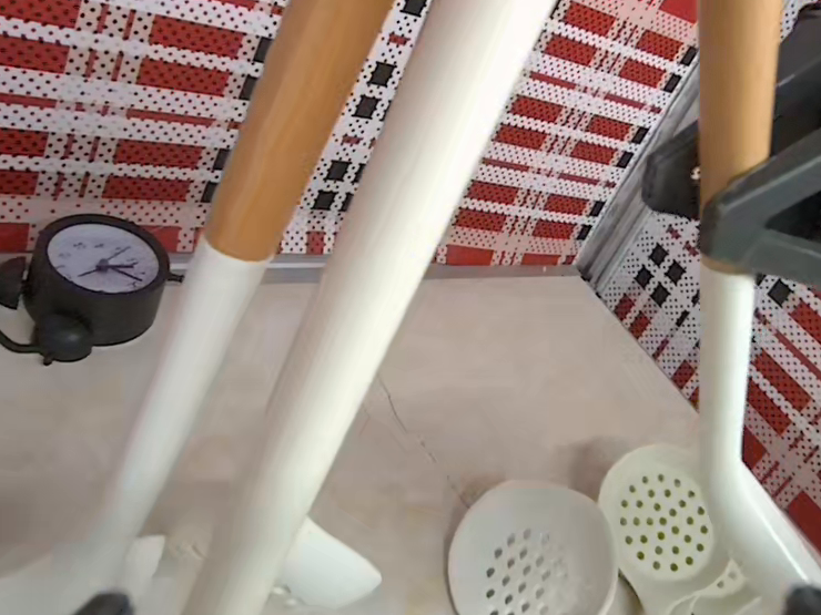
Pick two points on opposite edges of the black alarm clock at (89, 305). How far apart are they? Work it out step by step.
Actual size ≈ 8.2 cm
Edge pixels: (35, 244), (122, 343)
Apparent size = sqrt((122 - 35)^2 + (343 - 244)^2) = 132 px
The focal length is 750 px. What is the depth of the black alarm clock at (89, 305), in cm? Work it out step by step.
Distance = focal length * actual size / apparent size = 750 * 8.2 / 132 = 46.6 cm
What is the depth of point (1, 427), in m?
0.428
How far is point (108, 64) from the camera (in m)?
0.525
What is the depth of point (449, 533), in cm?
51.4
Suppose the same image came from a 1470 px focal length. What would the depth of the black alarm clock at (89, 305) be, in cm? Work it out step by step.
Distance = focal length * actual size / apparent size = 1470 * 8.2 / 132 = 91.3 cm
